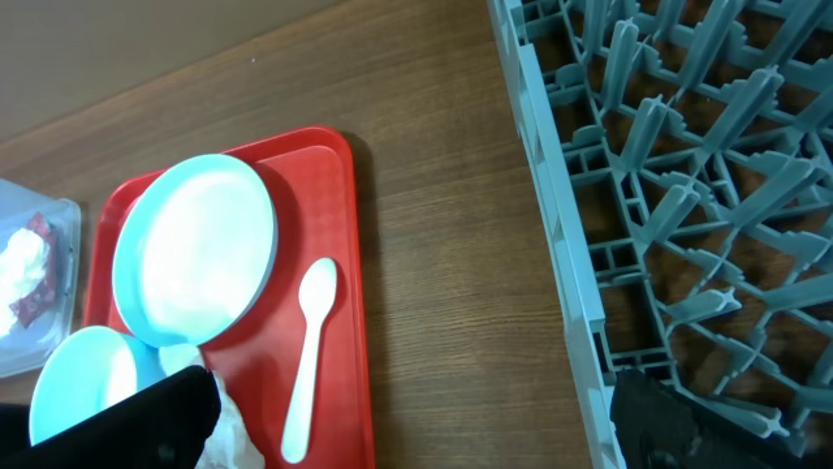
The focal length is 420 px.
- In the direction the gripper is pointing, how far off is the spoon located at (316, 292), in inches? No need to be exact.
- That'd be 9 inches.
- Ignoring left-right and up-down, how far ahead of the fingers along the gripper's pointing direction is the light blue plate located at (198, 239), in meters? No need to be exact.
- 0.29 meters.
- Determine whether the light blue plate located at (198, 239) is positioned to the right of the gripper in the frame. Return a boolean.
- False
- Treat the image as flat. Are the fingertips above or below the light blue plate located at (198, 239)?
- In the image, the fingertips are below the light blue plate located at (198, 239).
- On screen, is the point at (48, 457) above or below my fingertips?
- The point at (48, 457) appears below the fingertips in the frame.
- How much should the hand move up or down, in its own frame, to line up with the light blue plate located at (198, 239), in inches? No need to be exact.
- It's 4 inches down.
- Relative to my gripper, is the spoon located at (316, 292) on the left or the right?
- Looks like left.
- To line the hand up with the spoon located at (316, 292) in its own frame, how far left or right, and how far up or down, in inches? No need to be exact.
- Go 3 inches left and 5 inches down.
